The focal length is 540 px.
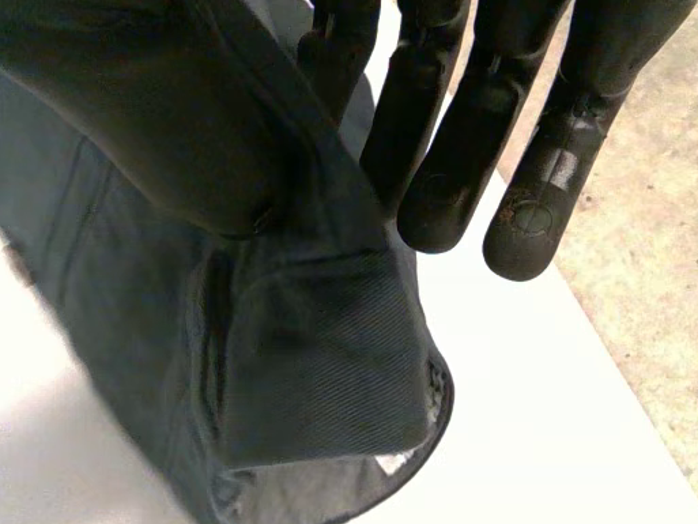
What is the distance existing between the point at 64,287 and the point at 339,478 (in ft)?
0.52

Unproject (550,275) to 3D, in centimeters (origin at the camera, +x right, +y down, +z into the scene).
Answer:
(24.4, 1.7, 64.6)

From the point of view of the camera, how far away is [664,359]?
0.61 metres

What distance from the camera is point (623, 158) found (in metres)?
0.61

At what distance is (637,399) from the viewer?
2.101 feet

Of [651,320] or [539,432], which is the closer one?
[539,432]

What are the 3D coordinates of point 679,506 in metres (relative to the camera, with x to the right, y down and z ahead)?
(0.359, 0.266, 0.572)

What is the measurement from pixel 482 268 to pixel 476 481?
0.22 metres

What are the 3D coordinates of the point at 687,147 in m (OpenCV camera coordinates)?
(0.364, -0.123, 0.568)

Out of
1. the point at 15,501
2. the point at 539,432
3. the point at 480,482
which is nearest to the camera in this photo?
the point at 15,501

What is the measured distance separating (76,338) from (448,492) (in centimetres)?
24.0

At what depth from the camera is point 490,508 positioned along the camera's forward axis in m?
0.36

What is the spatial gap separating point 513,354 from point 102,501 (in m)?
0.37

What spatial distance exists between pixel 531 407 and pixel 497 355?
0.172ft

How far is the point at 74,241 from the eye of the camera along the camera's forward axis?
0.23 m

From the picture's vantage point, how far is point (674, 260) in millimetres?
593

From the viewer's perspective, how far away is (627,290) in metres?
0.63

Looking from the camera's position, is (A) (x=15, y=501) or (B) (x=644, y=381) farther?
(B) (x=644, y=381)

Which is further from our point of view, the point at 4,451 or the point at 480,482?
the point at 480,482

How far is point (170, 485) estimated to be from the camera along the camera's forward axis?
23.1 cm

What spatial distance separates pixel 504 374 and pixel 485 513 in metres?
0.13

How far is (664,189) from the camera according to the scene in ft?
1.93

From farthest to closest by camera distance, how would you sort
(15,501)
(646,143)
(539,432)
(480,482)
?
(646,143) → (539,432) → (480,482) → (15,501)
